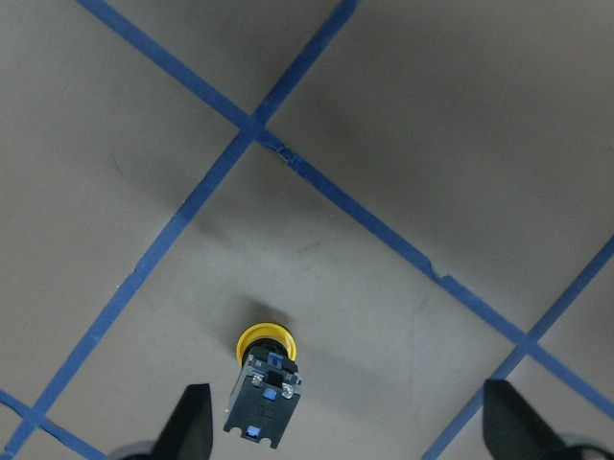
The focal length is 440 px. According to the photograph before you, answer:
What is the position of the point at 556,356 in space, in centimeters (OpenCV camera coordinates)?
(17.5, 8.9, 31.4)

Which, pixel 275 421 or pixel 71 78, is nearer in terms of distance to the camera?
pixel 275 421

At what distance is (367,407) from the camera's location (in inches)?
12.22

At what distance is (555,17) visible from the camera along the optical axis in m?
0.278

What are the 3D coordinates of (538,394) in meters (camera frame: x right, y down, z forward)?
(0.164, 0.116, 0.317)

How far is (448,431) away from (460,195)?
0.169 metres

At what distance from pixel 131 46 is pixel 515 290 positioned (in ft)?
0.957

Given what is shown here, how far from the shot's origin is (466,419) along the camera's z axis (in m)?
0.317

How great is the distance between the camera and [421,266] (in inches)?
11.70

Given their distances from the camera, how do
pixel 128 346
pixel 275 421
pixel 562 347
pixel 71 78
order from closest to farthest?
pixel 275 421, pixel 71 78, pixel 128 346, pixel 562 347

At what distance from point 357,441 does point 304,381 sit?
0.195 feet

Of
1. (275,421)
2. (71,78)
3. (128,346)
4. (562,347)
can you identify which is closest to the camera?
(275,421)

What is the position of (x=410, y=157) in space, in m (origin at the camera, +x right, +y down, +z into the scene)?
(0.064, -0.048, 0.285)

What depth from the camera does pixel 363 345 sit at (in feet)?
0.994

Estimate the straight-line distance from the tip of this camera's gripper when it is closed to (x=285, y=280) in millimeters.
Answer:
138

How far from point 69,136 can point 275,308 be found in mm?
166

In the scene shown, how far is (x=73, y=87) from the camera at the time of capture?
265 mm

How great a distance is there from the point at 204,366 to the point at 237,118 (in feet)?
0.538

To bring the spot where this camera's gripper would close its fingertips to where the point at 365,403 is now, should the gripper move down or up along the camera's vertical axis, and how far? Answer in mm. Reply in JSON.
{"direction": "down", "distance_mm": 63}

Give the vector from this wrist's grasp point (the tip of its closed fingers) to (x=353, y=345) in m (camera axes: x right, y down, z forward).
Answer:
(0.017, 0.020, 0.142)

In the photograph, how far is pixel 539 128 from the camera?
28.8cm

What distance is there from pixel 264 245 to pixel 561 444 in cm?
20.4

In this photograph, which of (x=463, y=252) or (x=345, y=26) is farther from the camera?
(x=463, y=252)

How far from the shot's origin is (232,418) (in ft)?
0.739

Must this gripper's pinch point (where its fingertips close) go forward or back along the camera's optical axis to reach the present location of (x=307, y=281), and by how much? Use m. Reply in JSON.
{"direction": "forward", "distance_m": 0.133}

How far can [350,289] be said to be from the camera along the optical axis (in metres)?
0.296

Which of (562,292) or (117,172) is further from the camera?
(562,292)
